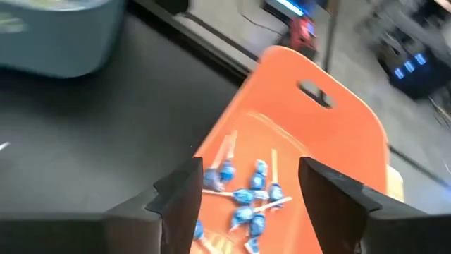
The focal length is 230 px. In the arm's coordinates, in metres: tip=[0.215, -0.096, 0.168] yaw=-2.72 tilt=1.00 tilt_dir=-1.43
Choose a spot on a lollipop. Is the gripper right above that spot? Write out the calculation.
Lollipop: pixel (227, 170)
Spot straight below the gripper: (175, 227)
Error right in the image ≈ 0.054 m
Error up in the image ≈ 0.069 m
Image right, in the arm's axes = (cos(yaw), sin(yaw)) = (cos(-2.72), sin(-2.72)) = (-0.912, -0.409)
Image up, in the arm's axes = (-sin(yaw), cos(yaw)) = (0.409, -0.912)
Move = error right × image right + error up × image up = 0.054 × (-0.912, -0.409) + 0.069 × (0.409, -0.912) = (-0.021, -0.085) m
New position = tip + move = (0.215, -0.096) + (-0.021, -0.085) = (0.194, -0.181) m
Length of the move = √((-0.021)² + (-0.085)²) = 0.088 m
Lined up (within 0.02 m)? 0.088 ≥ 0.02, so no
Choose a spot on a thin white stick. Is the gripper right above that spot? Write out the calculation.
Thin white stick: pixel (285, 200)
Spot straight below the gripper: (175, 227)
Error right in the image ≈ 0.140 m
Error up in the image ≈ 0.043 m
Image right, in the arm's axes = (cos(yaw), sin(yaw)) = (cos(-2.72), sin(-2.72)) = (-0.912, -0.409)
Image up, in the arm's axes = (-sin(yaw), cos(yaw)) = (0.409, -0.912)
Move = error right × image right + error up × image up = 0.140 × (-0.912, -0.409) + 0.043 × (0.409, -0.912) = (-0.110, -0.096) m
New position = tip + move = (0.215, -0.096) + (-0.110, -0.096) = (0.105, -0.192) m
Length of the move = √((-0.110)² + (-0.096)²) = 0.146 m
Lined up (within 0.02 m)? 0.146 ≥ 0.02, so no
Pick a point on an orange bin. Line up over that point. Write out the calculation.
Orange bin: pixel (279, 121)
Spot straight below the gripper: (175, 227)
Error right in the image ≈ 0.139 m
Error up in the image ≈ 0.164 m
Image right, in the arm's axes = (cos(yaw), sin(yaw)) = (cos(-2.72), sin(-2.72)) = (-0.912, -0.409)
Image up, in the arm's axes = (-sin(yaw), cos(yaw)) = (0.409, -0.912)
Move = error right × image right + error up × image up = 0.139 × (-0.912, -0.409) + 0.164 × (0.409, -0.912) = (-0.060, -0.206) m
New position = tip + move = (0.215, -0.096) + (-0.060, -0.206) = (0.155, -0.302) m
Length of the move = √((-0.060)² + (-0.206)²) = 0.215 m
Lined up before the move (within 0.02 m)? 0.215 ≥ 0.02, so no
